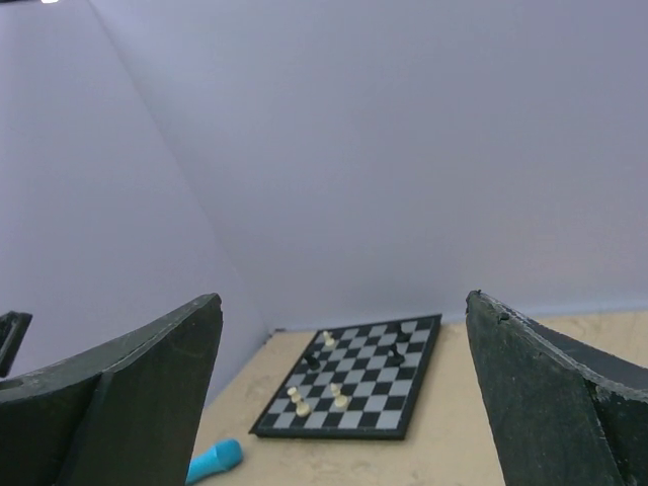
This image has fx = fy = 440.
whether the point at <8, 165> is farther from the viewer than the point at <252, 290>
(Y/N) N.
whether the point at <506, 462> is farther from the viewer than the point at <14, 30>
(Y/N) N.
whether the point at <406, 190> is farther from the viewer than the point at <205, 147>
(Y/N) N.
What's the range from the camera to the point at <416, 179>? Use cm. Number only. 81.3
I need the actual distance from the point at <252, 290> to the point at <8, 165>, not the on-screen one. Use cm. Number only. 60.2
